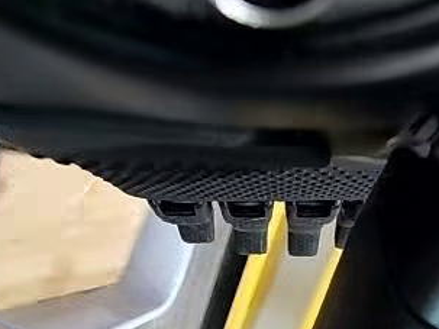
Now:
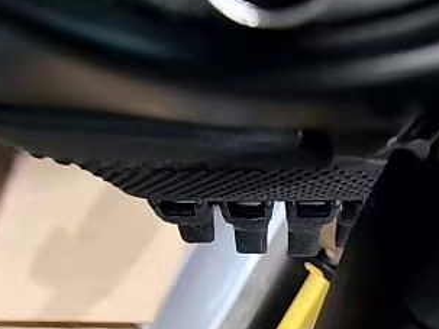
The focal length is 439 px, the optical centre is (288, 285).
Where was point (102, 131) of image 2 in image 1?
on the gripper
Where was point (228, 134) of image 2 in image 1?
on the gripper
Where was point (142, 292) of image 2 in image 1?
hidden
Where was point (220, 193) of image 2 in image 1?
on the gripper
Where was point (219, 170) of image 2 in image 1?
on the gripper
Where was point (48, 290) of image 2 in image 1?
hidden
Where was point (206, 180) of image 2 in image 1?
on the gripper
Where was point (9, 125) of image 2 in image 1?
on the gripper
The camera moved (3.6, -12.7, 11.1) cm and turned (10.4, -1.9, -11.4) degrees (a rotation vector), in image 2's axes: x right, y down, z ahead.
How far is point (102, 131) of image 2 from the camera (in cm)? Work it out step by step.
Same point in image 1: it moves with the camera, so can't triangulate
Depth: about 7.0 cm
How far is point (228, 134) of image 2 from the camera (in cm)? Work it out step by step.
Same point in image 1: it moves with the camera, so can't triangulate
Depth: about 6.8 cm
